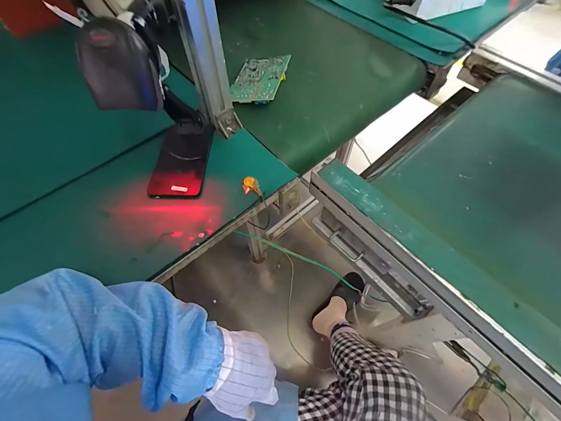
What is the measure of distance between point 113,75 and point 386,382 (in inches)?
23.29

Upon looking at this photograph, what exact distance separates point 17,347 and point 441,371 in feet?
4.036

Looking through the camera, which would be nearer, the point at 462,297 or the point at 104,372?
the point at 104,372

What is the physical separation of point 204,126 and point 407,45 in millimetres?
472

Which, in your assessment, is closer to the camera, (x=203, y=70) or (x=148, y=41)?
(x=148, y=41)

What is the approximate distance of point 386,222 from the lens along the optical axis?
350 millimetres

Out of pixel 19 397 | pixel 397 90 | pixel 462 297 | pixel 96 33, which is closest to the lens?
pixel 19 397

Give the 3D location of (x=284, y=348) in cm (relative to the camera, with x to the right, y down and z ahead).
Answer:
(1.6, 51.6, 100.7)

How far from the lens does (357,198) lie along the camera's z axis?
14.55 inches

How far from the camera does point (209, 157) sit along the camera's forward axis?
442 millimetres

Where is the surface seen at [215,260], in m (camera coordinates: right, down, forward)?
(-0.324, 0.253, 1.354)

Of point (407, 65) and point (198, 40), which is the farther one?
point (407, 65)

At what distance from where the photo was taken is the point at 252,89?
0.502 m

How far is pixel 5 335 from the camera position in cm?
21.9

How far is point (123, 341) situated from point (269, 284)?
86.7cm

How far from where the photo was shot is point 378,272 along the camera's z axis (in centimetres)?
45.9

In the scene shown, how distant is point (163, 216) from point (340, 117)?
0.353m

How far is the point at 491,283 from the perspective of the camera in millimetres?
308

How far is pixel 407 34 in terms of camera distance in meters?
0.597

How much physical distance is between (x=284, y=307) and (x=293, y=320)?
0.062 m

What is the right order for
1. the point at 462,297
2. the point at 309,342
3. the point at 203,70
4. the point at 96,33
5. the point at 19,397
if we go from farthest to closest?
1. the point at 309,342
2. the point at 203,70
3. the point at 462,297
4. the point at 96,33
5. the point at 19,397

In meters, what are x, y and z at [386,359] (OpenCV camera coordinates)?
(0.205, 0.289, 0.522)

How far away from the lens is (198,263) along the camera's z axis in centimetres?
126.0
